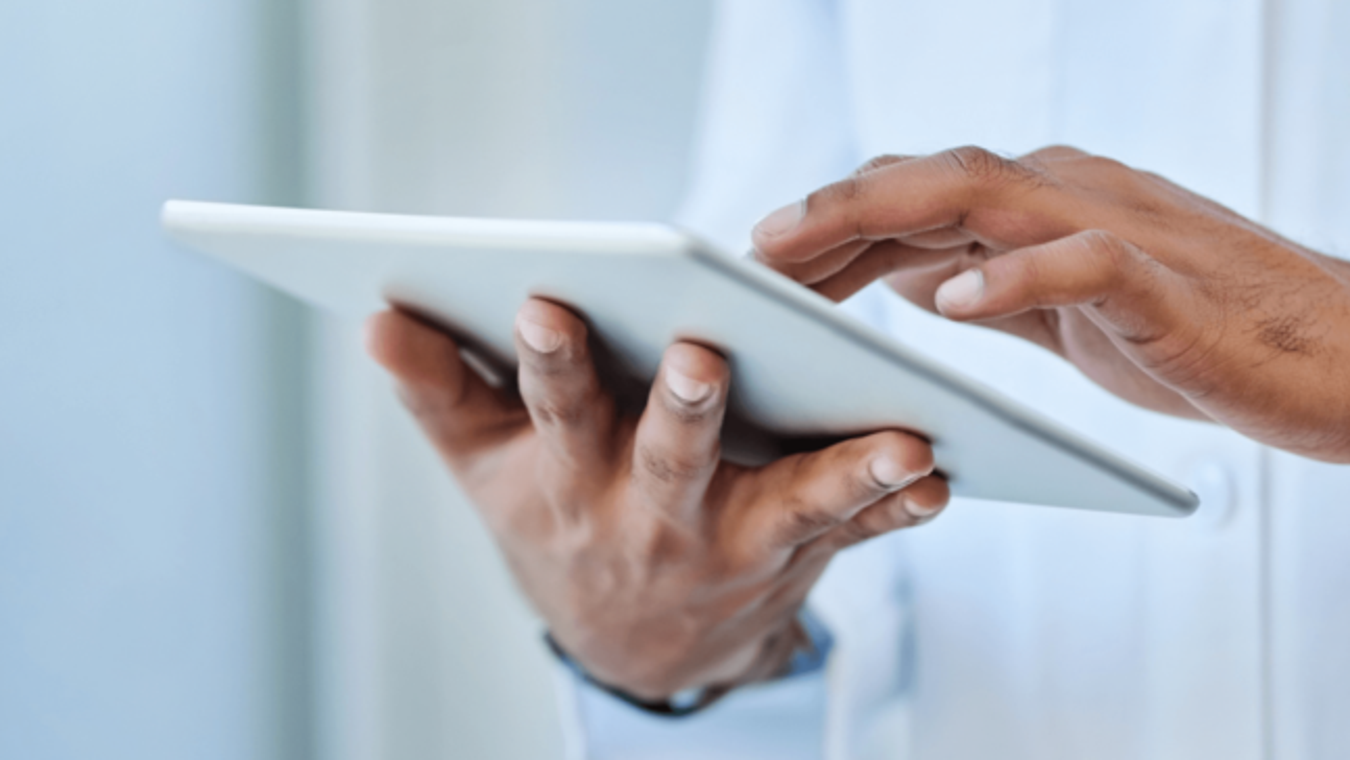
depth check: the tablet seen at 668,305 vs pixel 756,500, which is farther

Pixel 756,500

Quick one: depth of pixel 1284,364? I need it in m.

0.406 meters

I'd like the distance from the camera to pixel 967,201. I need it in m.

0.409 meters

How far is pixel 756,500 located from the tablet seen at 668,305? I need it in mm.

115 millimeters

